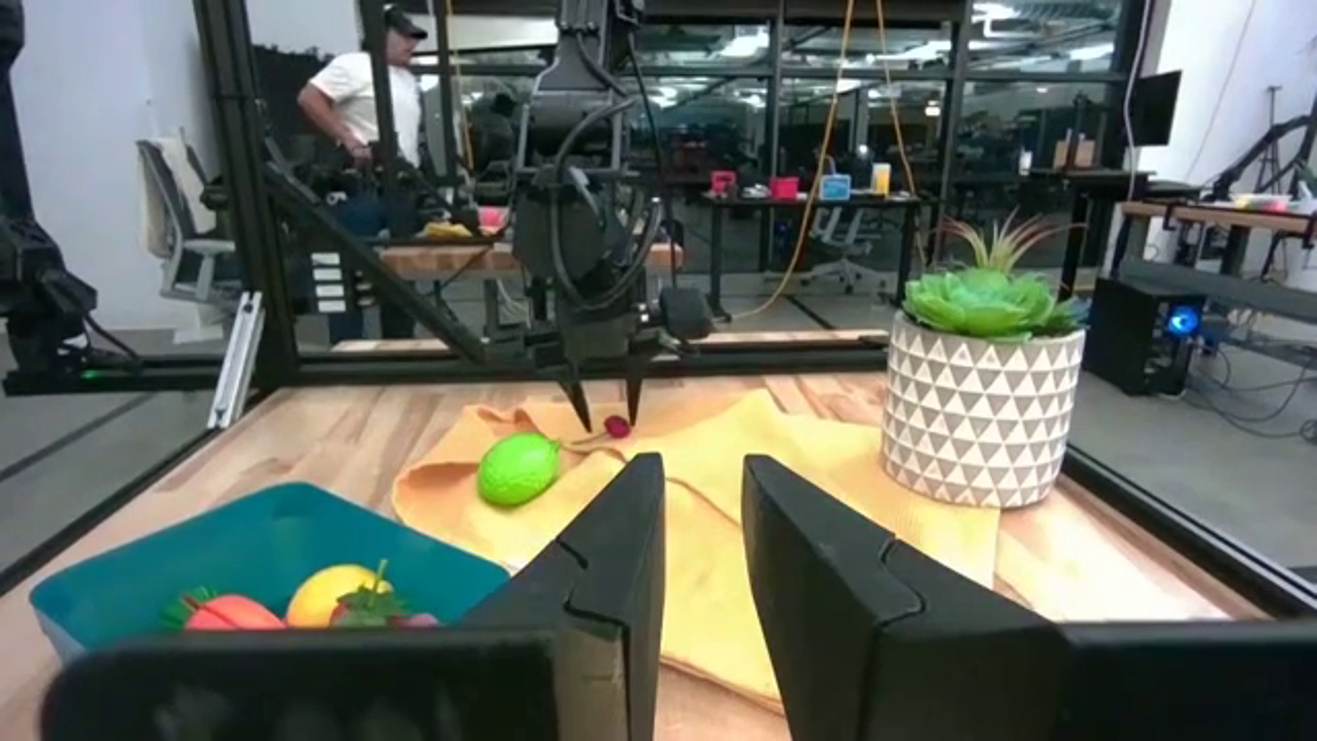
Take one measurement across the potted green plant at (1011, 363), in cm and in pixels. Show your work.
Real size ≈ 12.5 cm
Edge pixels: (892, 343), (1077, 374)
Size in the image = √((1077 − 892)² + (374 − 343)²) = 188 px
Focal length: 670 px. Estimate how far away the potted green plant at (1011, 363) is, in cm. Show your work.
Distance from the camera = focal length × real size ÷ size in the image = 670 × 12.5 ÷ 188 = 44.5 cm
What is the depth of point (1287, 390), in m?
3.203
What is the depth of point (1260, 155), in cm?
331.7
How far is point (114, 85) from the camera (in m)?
3.303
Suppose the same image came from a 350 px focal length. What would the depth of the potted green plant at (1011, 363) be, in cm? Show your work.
Distance from the camera = focal length × real size ÷ size in the image = 350 × 12.5 ÷ 188 = 23.3 cm
